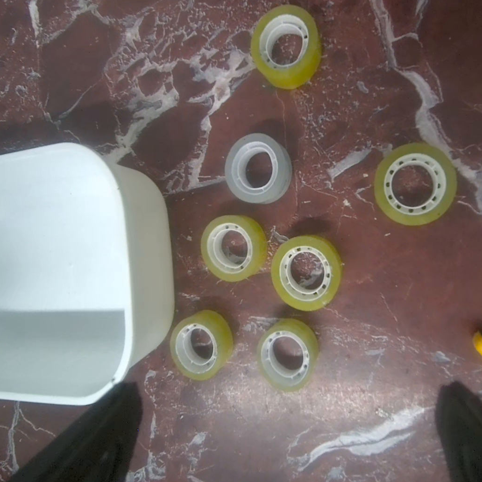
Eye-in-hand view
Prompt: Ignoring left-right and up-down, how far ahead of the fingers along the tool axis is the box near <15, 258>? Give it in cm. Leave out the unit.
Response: 19.8

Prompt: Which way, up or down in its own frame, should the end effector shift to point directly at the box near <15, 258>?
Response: down

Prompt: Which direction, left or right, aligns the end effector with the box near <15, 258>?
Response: left

